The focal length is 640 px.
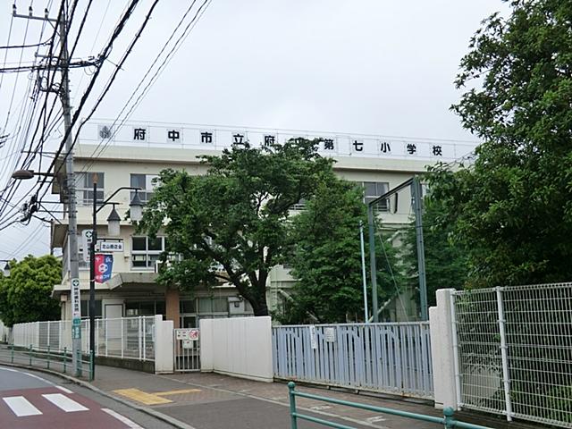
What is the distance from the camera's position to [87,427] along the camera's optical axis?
11.6 m

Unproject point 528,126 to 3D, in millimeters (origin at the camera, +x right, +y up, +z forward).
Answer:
(3265, 1185, 8562)

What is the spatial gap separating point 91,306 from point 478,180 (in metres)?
15.3

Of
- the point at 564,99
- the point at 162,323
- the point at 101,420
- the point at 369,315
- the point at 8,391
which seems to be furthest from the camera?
the point at 369,315

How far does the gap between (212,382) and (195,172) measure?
19613 mm

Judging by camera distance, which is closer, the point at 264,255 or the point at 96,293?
the point at 264,255

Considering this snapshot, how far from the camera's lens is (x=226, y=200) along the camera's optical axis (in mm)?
22781

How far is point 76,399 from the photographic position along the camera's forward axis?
53.2 ft

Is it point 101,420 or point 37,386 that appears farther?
point 37,386

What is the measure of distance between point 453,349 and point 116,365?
18439mm

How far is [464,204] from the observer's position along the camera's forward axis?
952 cm

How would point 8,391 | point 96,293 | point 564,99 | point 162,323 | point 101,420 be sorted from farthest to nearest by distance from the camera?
point 96,293
point 162,323
point 8,391
point 101,420
point 564,99

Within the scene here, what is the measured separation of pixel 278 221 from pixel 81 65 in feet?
29.6

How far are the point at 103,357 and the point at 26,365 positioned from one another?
13.4 ft

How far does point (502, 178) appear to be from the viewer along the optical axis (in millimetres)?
8445

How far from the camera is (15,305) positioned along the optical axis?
47.1m

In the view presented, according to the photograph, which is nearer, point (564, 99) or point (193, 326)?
point (564, 99)

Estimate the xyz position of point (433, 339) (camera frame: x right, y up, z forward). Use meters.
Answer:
(2.52, -2.12, 10.82)

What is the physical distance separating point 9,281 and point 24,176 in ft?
109

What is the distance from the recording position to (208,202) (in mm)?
22969

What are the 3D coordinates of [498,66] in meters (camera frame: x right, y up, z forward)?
(3.33, 2.32, 9.99)

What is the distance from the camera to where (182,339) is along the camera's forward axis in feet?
72.1

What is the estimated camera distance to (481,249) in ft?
33.0
